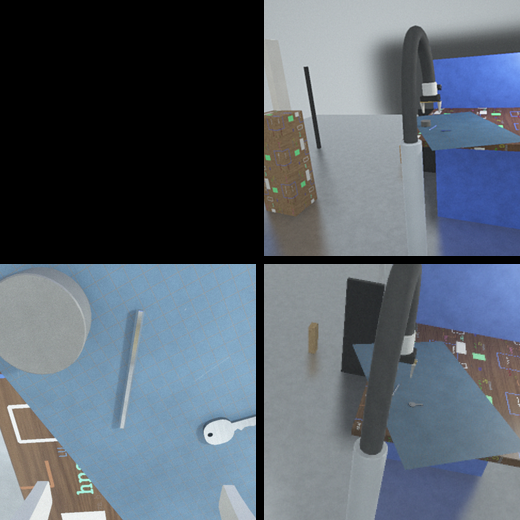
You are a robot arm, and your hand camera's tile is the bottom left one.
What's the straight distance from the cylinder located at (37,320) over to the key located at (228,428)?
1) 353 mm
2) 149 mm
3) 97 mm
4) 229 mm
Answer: 2
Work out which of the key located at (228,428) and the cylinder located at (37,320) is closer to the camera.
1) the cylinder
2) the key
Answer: 1
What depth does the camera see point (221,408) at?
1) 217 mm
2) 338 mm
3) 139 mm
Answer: 1
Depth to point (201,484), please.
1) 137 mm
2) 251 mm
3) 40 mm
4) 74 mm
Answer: 2
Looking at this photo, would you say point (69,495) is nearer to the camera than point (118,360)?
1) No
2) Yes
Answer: 1
